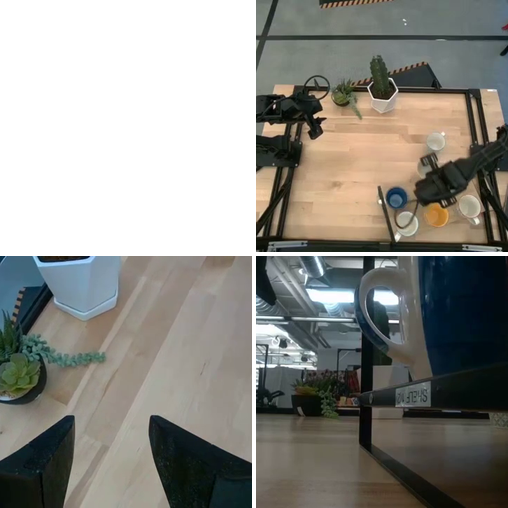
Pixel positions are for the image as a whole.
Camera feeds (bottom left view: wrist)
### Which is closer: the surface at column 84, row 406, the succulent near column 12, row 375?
The succulent near column 12, row 375

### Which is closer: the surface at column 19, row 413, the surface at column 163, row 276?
The surface at column 19, row 413

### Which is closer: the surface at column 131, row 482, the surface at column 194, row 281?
The surface at column 131, row 482

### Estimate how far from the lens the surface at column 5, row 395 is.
About 29.6 cm

